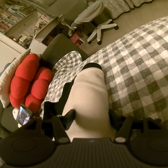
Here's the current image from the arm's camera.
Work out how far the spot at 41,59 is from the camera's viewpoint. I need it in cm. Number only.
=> 61.2
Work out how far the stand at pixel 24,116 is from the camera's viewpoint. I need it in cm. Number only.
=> 43.2
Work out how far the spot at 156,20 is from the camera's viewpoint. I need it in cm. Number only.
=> 17.3
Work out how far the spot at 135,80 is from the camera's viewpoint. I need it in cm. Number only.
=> 15.2
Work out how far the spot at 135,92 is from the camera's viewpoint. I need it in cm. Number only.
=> 14.2
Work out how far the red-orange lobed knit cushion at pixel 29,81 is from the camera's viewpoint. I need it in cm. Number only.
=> 50.0
